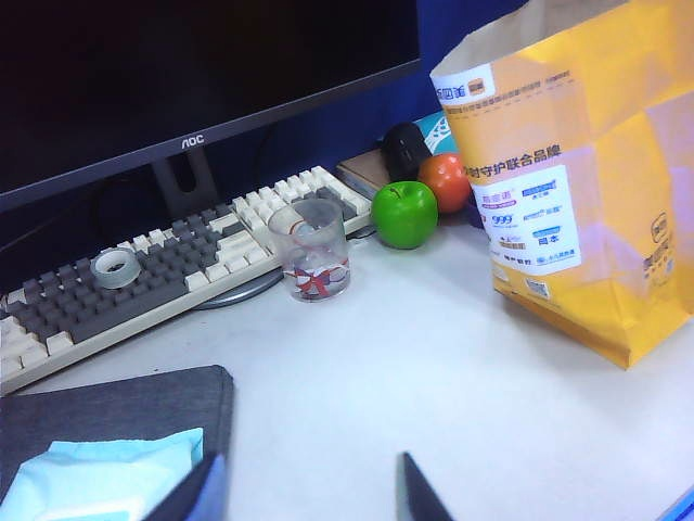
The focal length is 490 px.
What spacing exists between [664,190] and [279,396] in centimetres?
34.3

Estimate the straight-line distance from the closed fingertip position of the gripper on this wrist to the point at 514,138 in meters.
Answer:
0.27

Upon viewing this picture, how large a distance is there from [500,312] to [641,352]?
0.405 feet

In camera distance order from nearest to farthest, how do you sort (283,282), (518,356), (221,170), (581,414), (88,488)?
(88,488)
(581,414)
(518,356)
(283,282)
(221,170)

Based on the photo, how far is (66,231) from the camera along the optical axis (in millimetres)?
613

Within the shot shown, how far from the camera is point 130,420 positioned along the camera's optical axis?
0.41 meters

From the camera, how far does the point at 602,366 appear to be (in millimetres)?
412

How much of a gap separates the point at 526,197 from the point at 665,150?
97 mm

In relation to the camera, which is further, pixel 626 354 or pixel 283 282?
pixel 283 282

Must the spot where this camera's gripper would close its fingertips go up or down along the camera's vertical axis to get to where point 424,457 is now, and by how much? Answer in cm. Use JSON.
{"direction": "down", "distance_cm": 10.8}

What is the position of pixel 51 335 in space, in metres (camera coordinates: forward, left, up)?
(0.499, 0.307, -0.075)

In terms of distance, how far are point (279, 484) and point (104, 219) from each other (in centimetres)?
43.4

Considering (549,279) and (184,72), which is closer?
(549,279)

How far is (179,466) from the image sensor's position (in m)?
0.32

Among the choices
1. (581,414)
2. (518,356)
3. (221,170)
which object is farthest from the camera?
(221,170)

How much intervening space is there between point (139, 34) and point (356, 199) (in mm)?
298

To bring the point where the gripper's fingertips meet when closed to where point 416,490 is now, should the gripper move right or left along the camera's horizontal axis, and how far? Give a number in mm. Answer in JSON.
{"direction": "right", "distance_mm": 19}

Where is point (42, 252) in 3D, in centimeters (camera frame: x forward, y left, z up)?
(60.7, 38.4, 1.2)

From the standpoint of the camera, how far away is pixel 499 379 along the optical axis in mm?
417

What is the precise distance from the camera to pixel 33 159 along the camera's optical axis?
43.9 centimetres

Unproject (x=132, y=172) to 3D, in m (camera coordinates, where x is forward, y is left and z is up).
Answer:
(0.620, 0.280, 0.113)

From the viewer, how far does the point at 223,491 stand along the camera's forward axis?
0.37 metres

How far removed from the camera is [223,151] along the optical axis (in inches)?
26.09

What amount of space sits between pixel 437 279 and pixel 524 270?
165 mm

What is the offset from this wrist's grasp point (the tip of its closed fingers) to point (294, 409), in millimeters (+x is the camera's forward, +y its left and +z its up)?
(328, 44, -89)

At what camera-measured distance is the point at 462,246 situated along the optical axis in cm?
58.8

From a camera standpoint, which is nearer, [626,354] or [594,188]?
[594,188]
